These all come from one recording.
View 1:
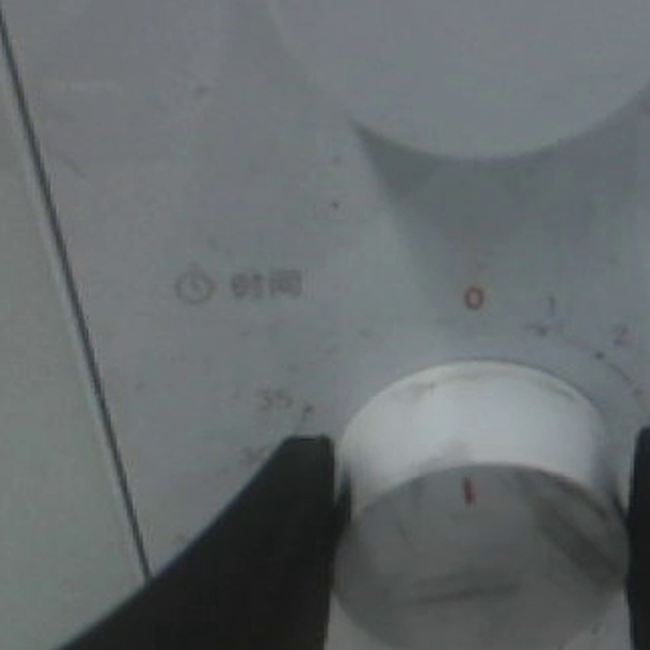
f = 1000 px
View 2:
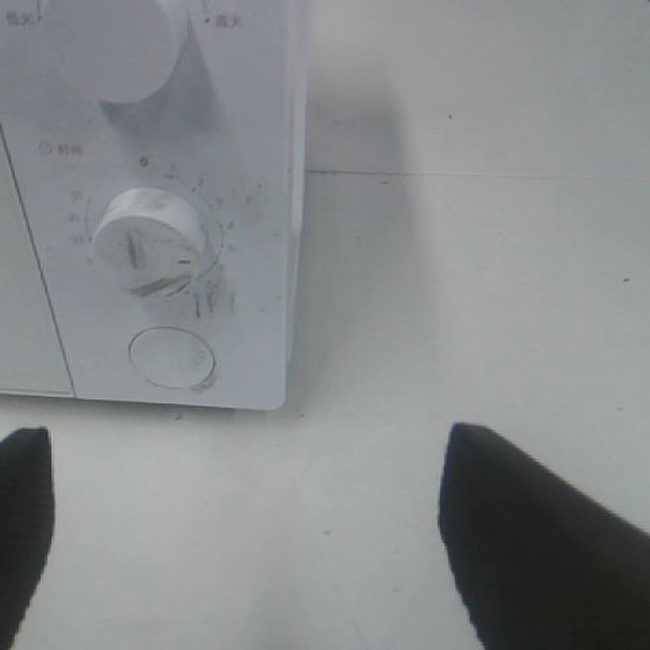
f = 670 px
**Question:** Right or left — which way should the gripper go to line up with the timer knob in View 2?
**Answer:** left

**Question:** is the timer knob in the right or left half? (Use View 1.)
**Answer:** right

